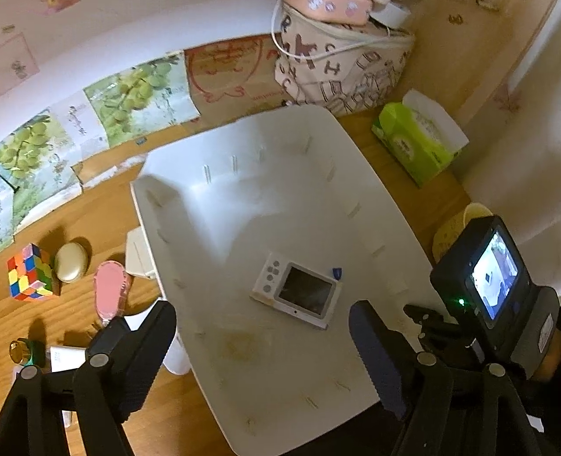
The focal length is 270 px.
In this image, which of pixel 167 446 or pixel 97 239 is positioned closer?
pixel 167 446

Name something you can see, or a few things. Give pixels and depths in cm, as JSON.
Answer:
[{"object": "white bin", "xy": [352, 150], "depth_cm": 30.2}]

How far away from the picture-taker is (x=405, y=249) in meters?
0.272

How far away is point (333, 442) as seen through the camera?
0.233m

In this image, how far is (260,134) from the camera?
31.7 cm

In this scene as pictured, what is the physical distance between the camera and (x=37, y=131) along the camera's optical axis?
0.868 ft

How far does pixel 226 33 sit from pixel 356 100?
24.2 cm

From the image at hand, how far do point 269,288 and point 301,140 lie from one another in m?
0.205

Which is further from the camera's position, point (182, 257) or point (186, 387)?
point (182, 257)

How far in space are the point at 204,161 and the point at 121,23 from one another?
0.752ft

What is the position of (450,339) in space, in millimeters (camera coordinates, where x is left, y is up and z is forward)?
(-156, -98, 194)

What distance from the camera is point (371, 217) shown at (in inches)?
12.42

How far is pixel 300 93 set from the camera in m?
0.414

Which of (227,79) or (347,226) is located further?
(227,79)

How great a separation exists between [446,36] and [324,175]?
31.9 cm

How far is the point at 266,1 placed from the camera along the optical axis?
0.306 m

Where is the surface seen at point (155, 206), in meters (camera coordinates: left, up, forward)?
(0.149, 0.027, 0.299)

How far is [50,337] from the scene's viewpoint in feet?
0.768
